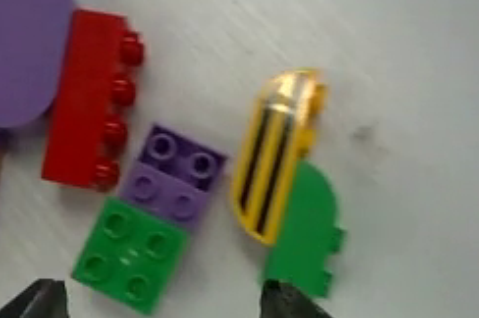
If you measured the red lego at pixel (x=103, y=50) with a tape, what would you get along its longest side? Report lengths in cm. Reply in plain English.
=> The object referred to as the red lego at pixel (x=103, y=50) is roughly 6.2 centimeters long.
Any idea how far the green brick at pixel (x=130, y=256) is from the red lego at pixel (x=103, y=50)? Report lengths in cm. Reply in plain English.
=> The straight-line distance between the green brick at pixel (x=130, y=256) and the red lego at pixel (x=103, y=50) is 7.4 centimeters.
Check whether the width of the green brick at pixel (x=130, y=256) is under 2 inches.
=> Yes
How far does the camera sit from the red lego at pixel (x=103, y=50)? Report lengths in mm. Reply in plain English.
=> The red lego at pixel (x=103, y=50) sits 275 millimeters from the camera.
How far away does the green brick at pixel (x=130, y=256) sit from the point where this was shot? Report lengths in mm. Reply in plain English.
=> The green brick at pixel (x=130, y=256) has a depth from the camera of 262 millimeters.
